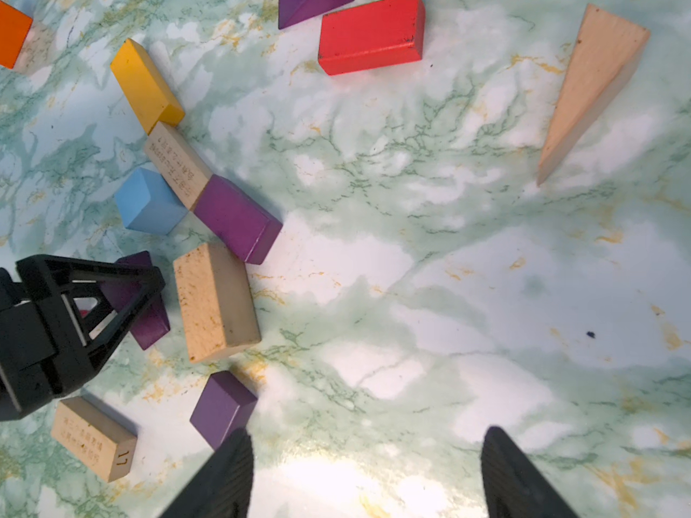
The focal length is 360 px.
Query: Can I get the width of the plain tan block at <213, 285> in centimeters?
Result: roughly 4 cm
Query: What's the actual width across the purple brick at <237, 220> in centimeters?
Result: Best guess: 3 cm.
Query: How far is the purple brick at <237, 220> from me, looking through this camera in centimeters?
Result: Depth: 22 cm.
